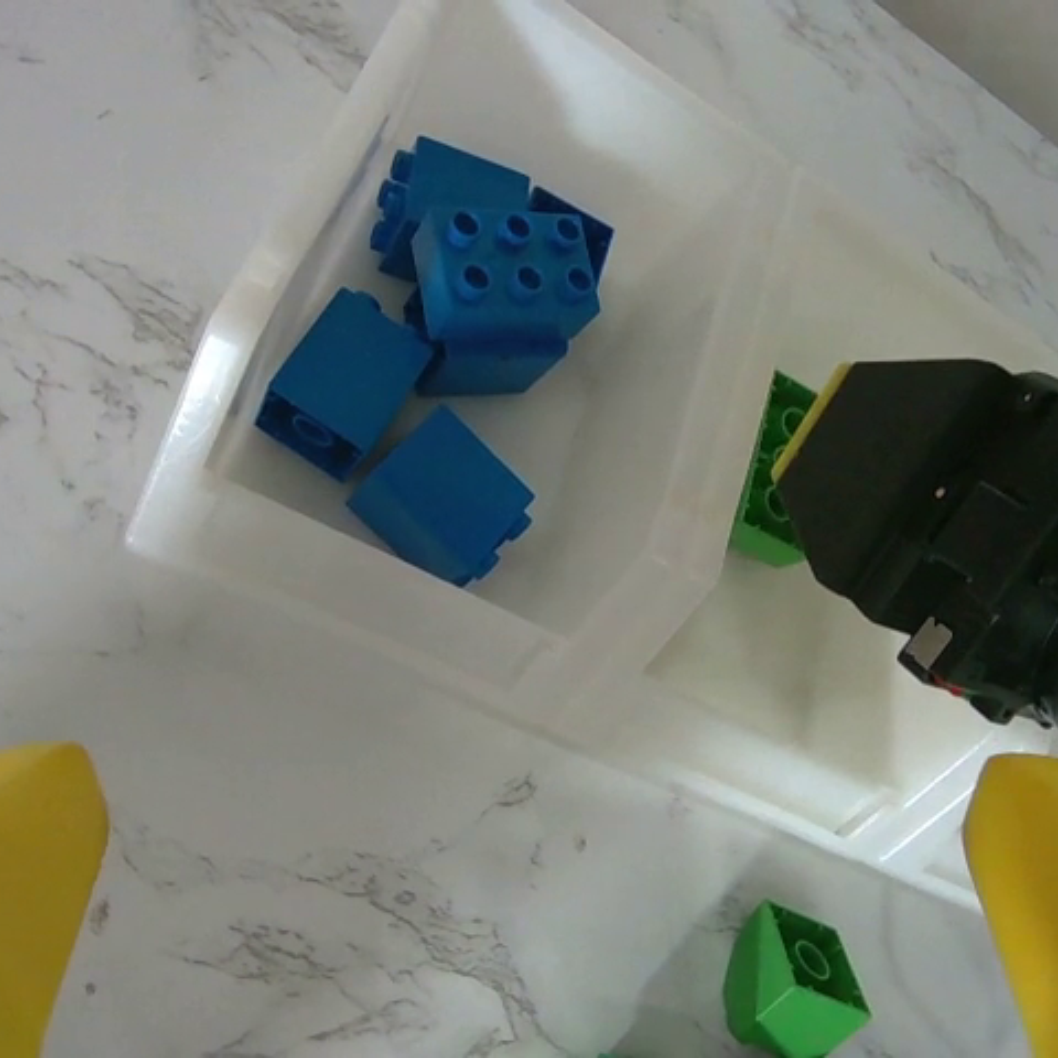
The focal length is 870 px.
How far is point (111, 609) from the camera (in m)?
0.23
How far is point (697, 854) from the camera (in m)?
0.28
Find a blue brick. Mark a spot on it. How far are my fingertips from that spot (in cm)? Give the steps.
Where the fingertips would meet: at (534, 794), depth ≈ 9.5 cm
Blue brick: at (349, 373), depth ≈ 23.7 cm
Ahead = object depth − fingertip depth = 23.7 − 9.5 = 14.2 cm
Right of the fingertips ≈ -4.9 cm
Down from the fingertips ≈ -7.1 cm
Straight-line distance = √(ahead² + right² + down²) = √(14.2² + (-4.9)² + (-7.1)²) = 16.6 cm
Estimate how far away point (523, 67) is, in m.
0.25
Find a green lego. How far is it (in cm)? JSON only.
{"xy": [796, 1001], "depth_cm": 25.4}
